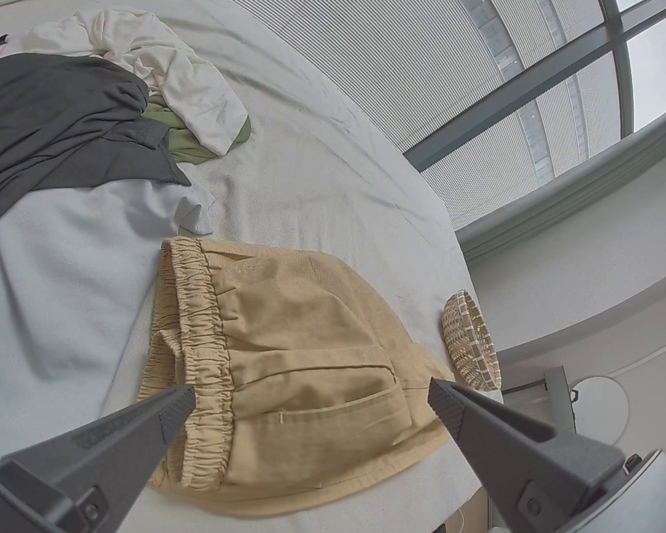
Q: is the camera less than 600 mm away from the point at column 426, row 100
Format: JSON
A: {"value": false}
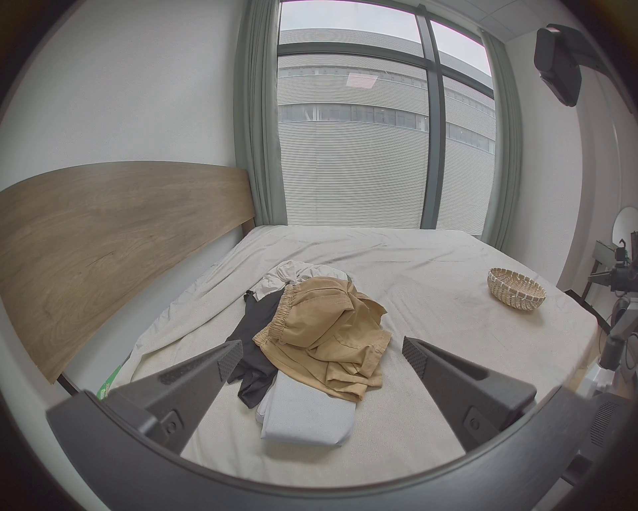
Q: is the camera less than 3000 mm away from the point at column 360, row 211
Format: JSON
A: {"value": true}
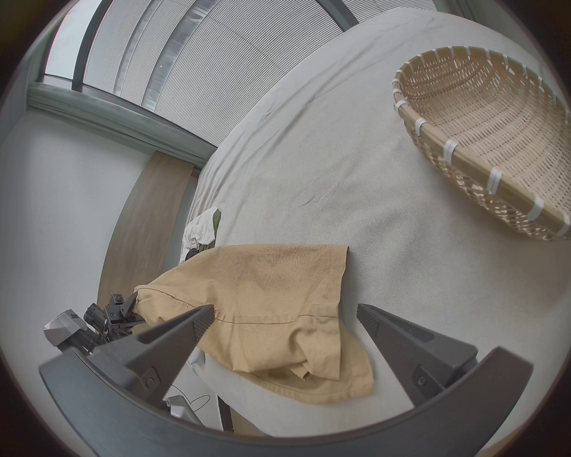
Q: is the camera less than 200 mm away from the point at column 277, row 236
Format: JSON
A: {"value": false}
